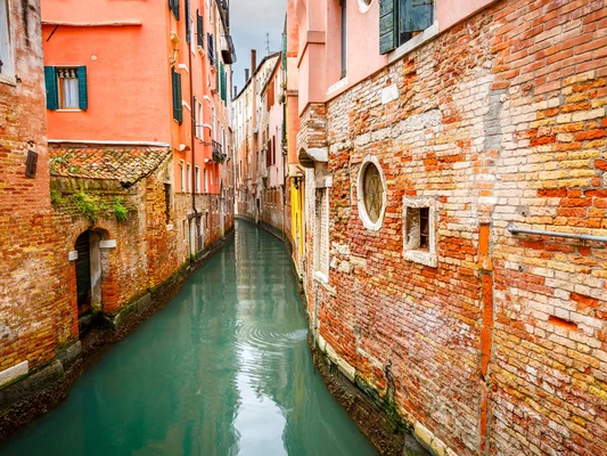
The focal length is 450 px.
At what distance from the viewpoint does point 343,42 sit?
23.0ft

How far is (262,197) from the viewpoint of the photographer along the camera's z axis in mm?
35338

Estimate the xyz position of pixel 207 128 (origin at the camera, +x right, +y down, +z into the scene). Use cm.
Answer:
(-434, -452, 2031)

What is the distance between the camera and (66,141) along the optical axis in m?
12.3

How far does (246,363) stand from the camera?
28.3 feet

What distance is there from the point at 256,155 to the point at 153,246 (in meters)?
26.5

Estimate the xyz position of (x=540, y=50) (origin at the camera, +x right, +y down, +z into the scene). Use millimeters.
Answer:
(1627, -1217, 3132)

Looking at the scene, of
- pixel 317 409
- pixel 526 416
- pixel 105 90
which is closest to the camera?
pixel 526 416

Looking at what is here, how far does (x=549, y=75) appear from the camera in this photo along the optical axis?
3069mm

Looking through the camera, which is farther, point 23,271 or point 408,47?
point 23,271

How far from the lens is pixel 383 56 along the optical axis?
5.24m

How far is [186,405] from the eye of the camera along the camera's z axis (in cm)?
708

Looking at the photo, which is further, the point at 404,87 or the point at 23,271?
the point at 23,271

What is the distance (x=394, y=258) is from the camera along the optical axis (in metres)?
5.18

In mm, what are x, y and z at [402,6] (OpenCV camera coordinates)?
(1032, -2310, 4718)

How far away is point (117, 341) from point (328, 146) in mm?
6013

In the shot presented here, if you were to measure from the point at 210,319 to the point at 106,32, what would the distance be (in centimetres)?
837

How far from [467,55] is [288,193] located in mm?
17911

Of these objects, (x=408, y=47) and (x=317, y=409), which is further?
(x=317, y=409)

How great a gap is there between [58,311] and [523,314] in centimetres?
639

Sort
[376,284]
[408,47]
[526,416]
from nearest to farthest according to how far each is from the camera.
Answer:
[526,416]
[408,47]
[376,284]

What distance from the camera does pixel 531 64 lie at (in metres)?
3.21

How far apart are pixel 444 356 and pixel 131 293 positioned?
8.05 meters
